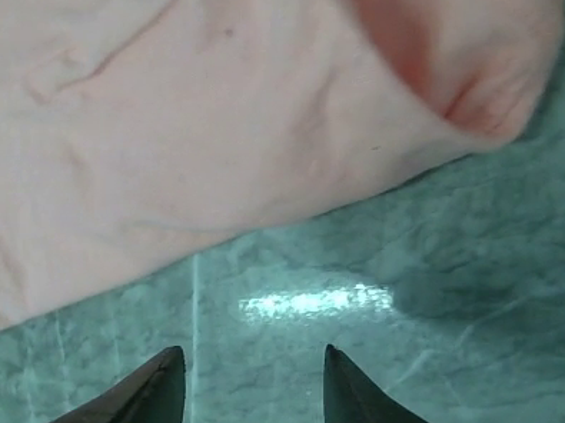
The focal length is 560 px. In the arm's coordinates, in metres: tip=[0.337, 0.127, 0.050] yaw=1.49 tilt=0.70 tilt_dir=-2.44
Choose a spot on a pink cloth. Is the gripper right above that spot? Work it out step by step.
Pink cloth: at (36, 127)
Going straight down, the gripper lands at: (316, 311)
Gap right in the image ~ -0.114 m
Gap up in the image ~ 0.051 m
Image right, in the arm's axes = (cos(yaw), sin(yaw)) = (cos(1.49), sin(1.49)) = (0.081, 0.997)
Image up, in the arm's axes = (-sin(yaw), cos(yaw)) = (-0.997, 0.081)
Move = gap right * image right + gap up * image up = -0.114 * (0.081, 0.997) + 0.051 * (-0.997, 0.081) = (-0.060, -0.110) m
New position = tip + move = (0.337, 0.127) + (-0.060, -0.110) = (0.277, 0.017) m
Length of the move = sqrt((-0.060)**2 + (-0.110)**2) = 0.125 m
Lined up (within 0.02 m)? 0.125 >= 0.02, so no
